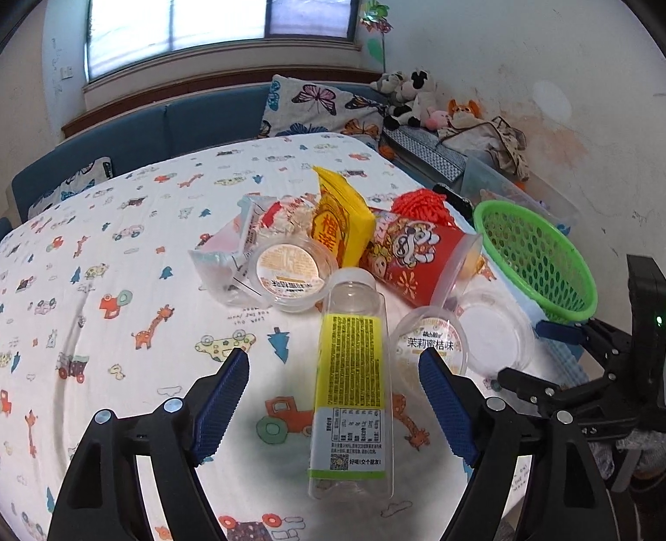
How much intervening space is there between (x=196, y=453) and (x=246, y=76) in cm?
162.7

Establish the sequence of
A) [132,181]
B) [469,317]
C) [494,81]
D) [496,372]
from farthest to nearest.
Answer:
[494,81] > [132,181] > [469,317] > [496,372]

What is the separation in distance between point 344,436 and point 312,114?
122.8cm

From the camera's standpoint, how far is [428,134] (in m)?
1.081

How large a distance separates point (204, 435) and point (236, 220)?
0.246 meters

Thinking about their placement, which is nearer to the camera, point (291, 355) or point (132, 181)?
point (291, 355)

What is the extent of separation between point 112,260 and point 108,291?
2.10 inches

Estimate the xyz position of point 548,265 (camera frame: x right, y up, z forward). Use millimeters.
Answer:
(439, 16, 418)

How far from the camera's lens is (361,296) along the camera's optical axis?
0.187 m

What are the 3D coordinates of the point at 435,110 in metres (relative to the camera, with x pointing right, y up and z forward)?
(0.511, 0.803, 1.094)

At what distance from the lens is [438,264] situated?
0.610 ft

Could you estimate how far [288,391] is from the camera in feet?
0.583

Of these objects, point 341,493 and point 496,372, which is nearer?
point 341,493

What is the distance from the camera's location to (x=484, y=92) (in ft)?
2.877

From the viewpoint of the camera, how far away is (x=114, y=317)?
7.80 inches

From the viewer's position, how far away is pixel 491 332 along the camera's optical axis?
0.227 meters

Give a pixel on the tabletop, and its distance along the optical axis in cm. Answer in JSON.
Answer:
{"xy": [115, 255], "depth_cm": 25.5}

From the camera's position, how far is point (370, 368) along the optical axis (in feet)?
0.464
